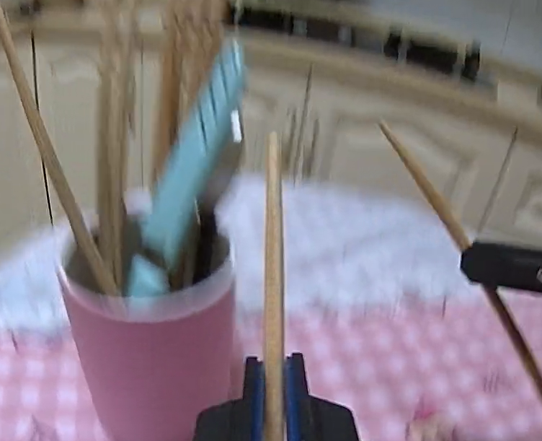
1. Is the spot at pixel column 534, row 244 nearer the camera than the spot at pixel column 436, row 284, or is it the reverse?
The spot at pixel column 436, row 284
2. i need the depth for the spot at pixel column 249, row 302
Approximately 316mm
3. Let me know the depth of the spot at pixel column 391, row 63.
Approximately 845mm
